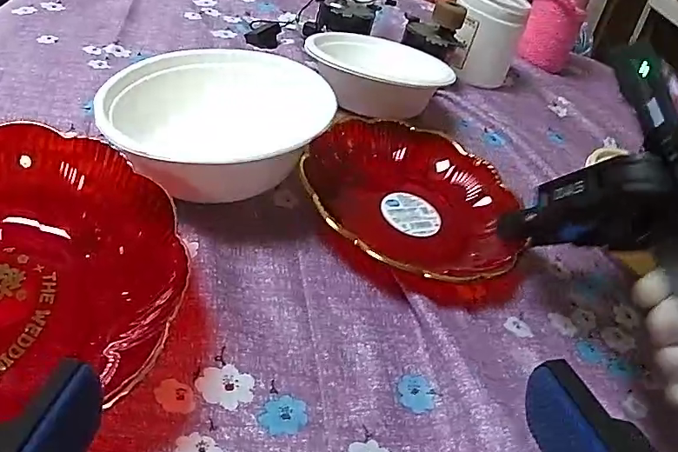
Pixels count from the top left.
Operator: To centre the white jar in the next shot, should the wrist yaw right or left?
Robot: right
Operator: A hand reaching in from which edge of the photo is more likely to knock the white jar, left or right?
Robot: right
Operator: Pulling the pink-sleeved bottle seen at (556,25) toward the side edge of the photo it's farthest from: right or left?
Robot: left
